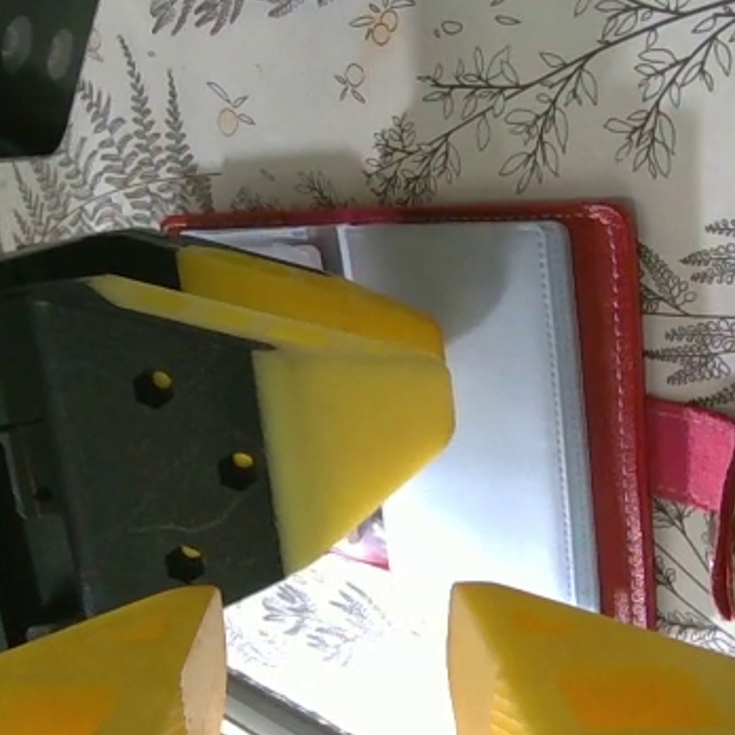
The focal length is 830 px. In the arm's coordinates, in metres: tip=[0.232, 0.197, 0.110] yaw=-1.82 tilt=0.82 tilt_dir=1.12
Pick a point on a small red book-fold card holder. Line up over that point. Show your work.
Small red book-fold card holder: at (609, 393)
Going straight down, the gripper lands at: (703, 384)
Error right in the picture ≈ -0.015 m
Error up in the picture ≈ -0.005 m
Picture right, in the arm's axes = (cos(yaw), sin(yaw)) = (cos(-1.82), sin(-1.82)) = (-0.247, -0.969)
Picture up, in the arm's axes = (-sin(yaw), cos(yaw)) = (0.969, -0.247)
Move = error right * picture right + error up * picture up = -0.015 * (-0.247, -0.969) + (-0.005) * (0.969, -0.247) = (-0.001, 0.016) m
Goal = tip + move = (0.232, 0.197) + (-0.001, 0.016) = (0.231, 0.213) m
Length of the move = sqrt((-0.001)^2 + 0.016^2) = 0.016 m
Lined up before the move (within 0.02 m)? 0.016 < 0.02, so yes
